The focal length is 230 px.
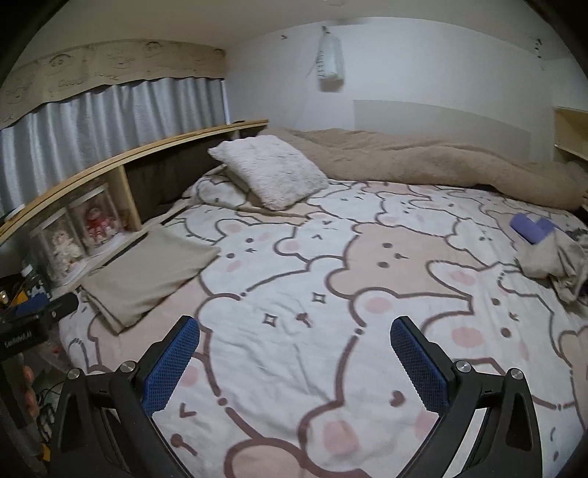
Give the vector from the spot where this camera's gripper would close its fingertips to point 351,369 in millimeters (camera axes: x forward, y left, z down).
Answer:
(142, -74, 123)

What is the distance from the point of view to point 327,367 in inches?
10.99

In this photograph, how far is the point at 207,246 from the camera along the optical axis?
1.859 ft

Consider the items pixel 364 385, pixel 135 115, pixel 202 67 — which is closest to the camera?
pixel 364 385

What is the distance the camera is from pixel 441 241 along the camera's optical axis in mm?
514

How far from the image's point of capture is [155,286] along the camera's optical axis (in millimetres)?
431

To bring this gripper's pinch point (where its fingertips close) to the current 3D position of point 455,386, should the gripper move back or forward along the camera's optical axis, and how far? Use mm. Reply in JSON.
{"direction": "back", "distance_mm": 76}

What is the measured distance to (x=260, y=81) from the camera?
3.793ft

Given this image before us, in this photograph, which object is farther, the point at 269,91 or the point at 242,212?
the point at 269,91

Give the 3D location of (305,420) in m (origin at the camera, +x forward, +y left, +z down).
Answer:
(0.215, -0.011, 0.202)

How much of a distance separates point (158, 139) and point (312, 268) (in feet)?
3.48

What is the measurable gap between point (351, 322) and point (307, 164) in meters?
0.70

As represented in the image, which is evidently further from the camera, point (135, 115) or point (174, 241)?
point (135, 115)

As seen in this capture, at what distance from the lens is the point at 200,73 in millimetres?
990

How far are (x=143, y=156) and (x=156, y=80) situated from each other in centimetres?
61.2

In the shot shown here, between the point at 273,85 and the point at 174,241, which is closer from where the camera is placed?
the point at 174,241

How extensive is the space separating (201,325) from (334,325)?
0.746 feet

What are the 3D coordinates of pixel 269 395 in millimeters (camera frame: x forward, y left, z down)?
(250, 34, 186)

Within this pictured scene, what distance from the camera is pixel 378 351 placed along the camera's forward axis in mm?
288

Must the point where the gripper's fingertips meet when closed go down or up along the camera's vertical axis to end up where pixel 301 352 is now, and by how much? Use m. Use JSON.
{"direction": "down", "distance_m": 0.110}

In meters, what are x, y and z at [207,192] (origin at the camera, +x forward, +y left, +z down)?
(0.846, 0.357, -0.241)

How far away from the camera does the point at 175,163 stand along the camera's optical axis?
77.5 cm

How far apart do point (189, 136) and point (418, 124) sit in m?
1.15

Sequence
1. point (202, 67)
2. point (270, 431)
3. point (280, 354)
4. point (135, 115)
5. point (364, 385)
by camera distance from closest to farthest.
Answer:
point (270, 431), point (364, 385), point (280, 354), point (135, 115), point (202, 67)

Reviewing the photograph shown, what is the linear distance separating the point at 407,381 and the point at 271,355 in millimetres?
196

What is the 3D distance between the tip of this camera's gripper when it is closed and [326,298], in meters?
0.28

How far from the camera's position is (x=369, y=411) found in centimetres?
21.3
